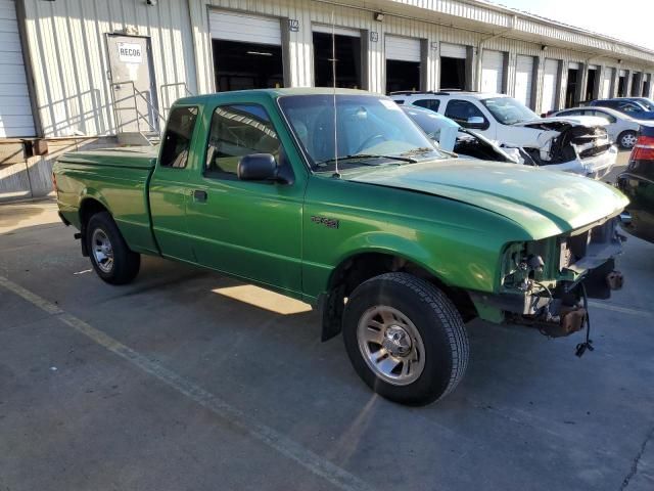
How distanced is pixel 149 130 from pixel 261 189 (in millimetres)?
10014

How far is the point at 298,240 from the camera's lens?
3.59m

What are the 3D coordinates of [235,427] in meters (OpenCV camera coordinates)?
(-0.53, 1.06, 3.09)

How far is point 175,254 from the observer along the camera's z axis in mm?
4742

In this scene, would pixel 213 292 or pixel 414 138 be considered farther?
pixel 213 292

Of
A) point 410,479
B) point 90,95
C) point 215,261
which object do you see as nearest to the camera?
point 410,479

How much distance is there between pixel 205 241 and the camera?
4.30 m

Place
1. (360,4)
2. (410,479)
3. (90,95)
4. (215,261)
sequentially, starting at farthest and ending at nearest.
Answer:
(360,4), (90,95), (215,261), (410,479)

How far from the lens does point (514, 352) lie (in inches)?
156

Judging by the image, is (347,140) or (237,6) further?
(237,6)

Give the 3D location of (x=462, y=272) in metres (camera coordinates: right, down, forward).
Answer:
(0.73, 0.15, 2.85)

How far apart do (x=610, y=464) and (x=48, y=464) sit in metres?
2.90

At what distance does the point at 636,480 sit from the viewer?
258 cm

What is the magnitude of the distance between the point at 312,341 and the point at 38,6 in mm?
9942

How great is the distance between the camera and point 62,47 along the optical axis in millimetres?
10914

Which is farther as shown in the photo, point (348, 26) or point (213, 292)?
point (348, 26)

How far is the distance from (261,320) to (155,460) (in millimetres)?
1948

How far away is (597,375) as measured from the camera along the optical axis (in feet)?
11.8

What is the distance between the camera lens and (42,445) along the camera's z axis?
2.93 metres

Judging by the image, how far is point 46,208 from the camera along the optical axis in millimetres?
10398

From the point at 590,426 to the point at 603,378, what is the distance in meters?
0.63

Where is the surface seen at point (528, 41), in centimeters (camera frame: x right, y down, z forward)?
(945, -955, 2480)

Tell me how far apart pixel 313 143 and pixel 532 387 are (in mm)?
2200
